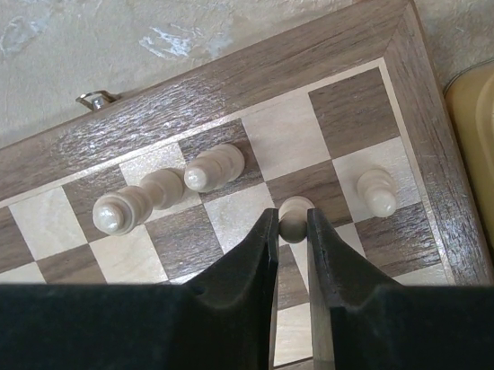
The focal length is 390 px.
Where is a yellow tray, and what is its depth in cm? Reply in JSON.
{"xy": [476, 92], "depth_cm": 14.2}
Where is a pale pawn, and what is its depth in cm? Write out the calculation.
Position in the image: (217, 166)
Endpoints: (205, 150), (222, 186)
Apparent span = sqrt((222 - 205)**2 + (186 - 150)**2) = 40 px
True span ~ 1.4 cm
Depth = focal length * true span / apparent span = 390 * 1.4 / 40 = 13.7 cm
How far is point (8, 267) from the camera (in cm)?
19.1
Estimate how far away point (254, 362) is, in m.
0.067
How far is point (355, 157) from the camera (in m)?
0.167
